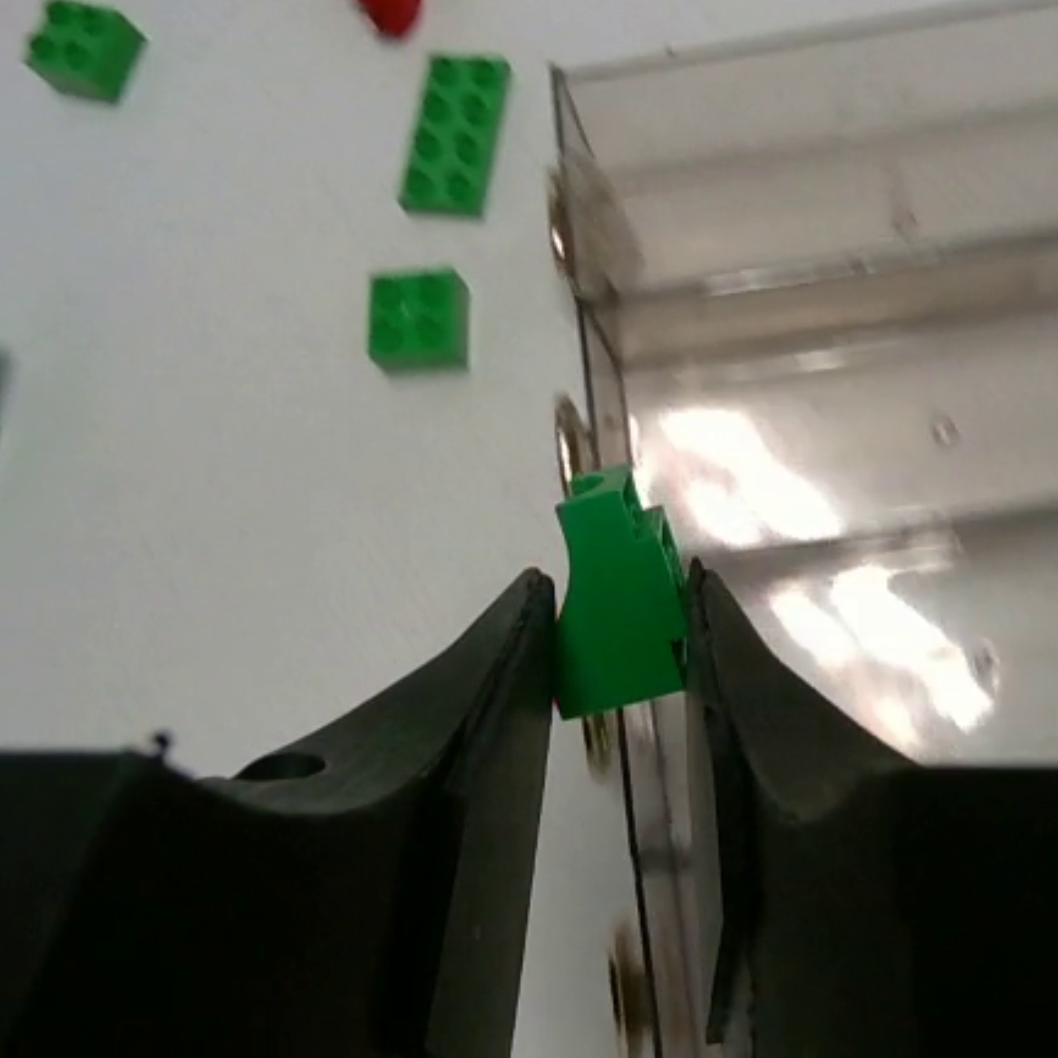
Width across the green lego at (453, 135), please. Probably around 32 mm.
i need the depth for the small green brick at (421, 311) Its depth is about 338 mm.
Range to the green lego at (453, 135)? 361 mm from the camera.
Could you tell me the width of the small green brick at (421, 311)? Just about 34 mm.
